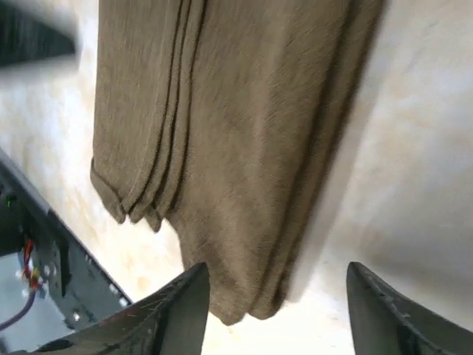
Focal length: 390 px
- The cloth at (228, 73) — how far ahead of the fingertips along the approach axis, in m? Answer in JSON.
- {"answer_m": 0.077}
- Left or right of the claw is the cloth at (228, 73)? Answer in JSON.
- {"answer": "left"}
